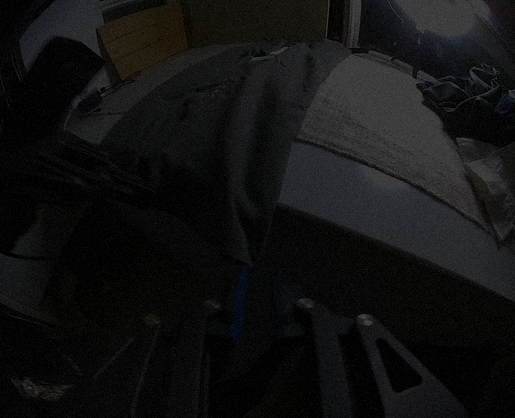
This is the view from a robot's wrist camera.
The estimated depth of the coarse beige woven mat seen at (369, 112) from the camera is 17 cm.
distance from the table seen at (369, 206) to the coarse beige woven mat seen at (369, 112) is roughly 13 cm
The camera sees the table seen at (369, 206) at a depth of 12 cm.
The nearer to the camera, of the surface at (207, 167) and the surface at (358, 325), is the surface at (358, 325).
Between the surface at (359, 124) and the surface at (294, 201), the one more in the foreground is the surface at (294, 201).
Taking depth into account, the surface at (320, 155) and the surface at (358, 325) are 12 cm apart.
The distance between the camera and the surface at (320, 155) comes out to 15 cm.
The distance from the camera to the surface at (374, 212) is 11 cm.
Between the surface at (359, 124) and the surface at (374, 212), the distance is 10 cm.
